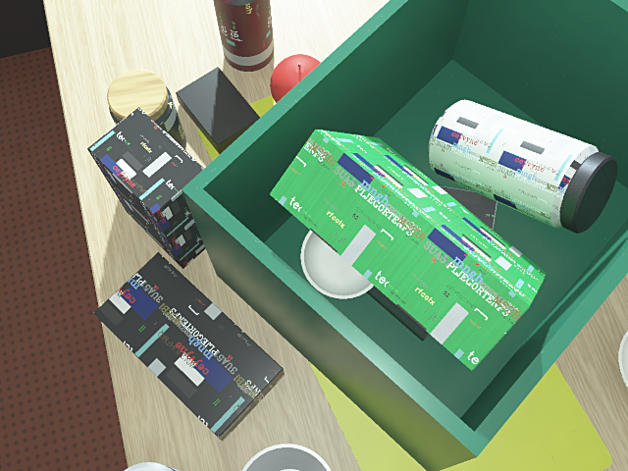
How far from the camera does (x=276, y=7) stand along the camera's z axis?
0.909 m

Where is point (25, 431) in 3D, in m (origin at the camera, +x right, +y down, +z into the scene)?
(-0.653, 0.442, 1.623)

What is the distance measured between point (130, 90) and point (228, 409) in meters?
0.334

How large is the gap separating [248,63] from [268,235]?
0.217 metres

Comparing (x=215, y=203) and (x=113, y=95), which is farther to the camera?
(x=113, y=95)

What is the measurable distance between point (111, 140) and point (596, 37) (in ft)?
1.534

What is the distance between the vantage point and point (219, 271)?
0.744 meters

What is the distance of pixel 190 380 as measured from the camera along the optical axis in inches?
27.63

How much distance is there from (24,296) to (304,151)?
140.4 centimetres

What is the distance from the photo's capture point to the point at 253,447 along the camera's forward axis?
28.12 inches

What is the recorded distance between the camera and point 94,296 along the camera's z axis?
1737 millimetres

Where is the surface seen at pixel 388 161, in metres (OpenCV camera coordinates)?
(0.062, -0.062, 0.606)

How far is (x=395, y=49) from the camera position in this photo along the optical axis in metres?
0.701

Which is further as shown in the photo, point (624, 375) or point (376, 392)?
point (624, 375)

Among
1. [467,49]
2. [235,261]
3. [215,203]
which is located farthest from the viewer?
[467,49]

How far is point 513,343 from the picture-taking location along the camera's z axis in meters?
0.747

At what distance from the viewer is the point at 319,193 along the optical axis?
53.4 cm

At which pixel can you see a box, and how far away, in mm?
(410, 240), 511 mm
